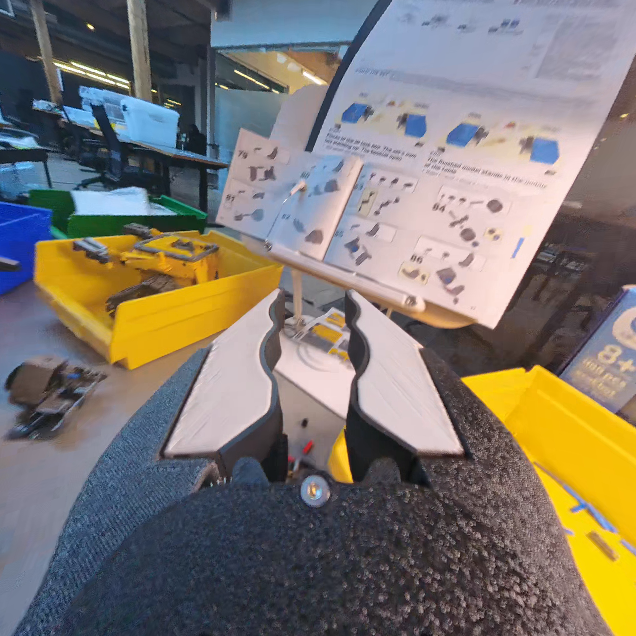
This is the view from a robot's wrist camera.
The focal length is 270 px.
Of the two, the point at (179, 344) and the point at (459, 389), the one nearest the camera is the point at (459, 389).
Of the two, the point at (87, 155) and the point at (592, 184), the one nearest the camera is the point at (592, 184).
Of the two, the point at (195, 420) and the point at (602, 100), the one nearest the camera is the point at (195, 420).
